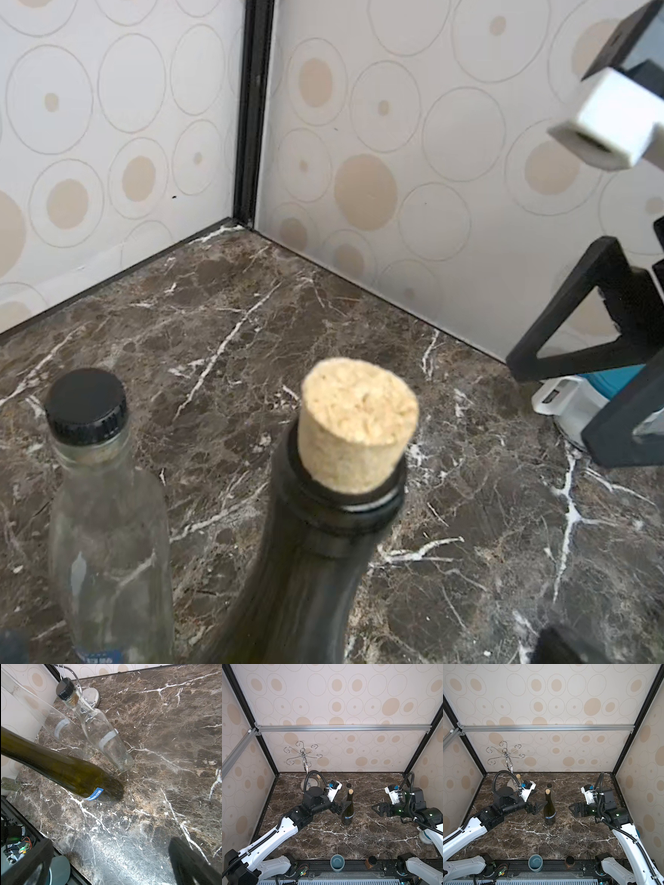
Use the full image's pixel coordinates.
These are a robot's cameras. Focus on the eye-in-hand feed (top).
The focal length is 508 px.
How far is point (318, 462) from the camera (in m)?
0.096
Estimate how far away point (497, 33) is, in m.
0.563
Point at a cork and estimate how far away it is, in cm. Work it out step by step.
Position in the image: (359, 425)
Edges: (351, 494), (364, 361)
Size in the image = sqrt((364 - 351)^2 + (494 - 361)^2) = 134 px
Actual size ≈ 2.4 cm
Depth = focal length * actual size / size in the image = 508 * 2.4 / 134 = 9.1 cm
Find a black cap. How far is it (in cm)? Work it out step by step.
Position in the image: (88, 408)
Edges: (45, 408), (126, 404)
Size in the image = sqrt((126 - 45)^2 + (408 - 404)^2) = 81 px
Actual size ≈ 2.8 cm
Depth = focal length * actual size / size in the image = 508 * 2.8 / 81 = 17.6 cm
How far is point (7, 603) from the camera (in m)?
0.390
